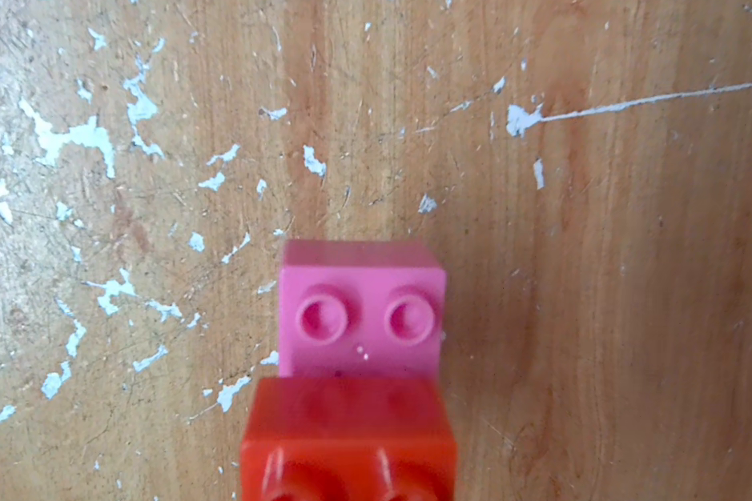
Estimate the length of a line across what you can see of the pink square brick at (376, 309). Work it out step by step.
Real span ≈ 2.8 cm
Edges: (279, 307), (443, 312)
Span in pixels = √((443 - 279)² + (312 - 307)²) = 164 px
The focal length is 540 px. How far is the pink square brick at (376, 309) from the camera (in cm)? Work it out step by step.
Depth = focal length × real span / span in pixels = 540 × 2.8 / 164 = 9.2 cm
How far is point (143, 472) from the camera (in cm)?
21.4
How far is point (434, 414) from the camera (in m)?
0.082
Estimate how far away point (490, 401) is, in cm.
22.2
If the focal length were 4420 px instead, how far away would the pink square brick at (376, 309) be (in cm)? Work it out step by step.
Depth = focal length × real span / span in pixels = 4420 × 2.8 / 164 = 75.5 cm
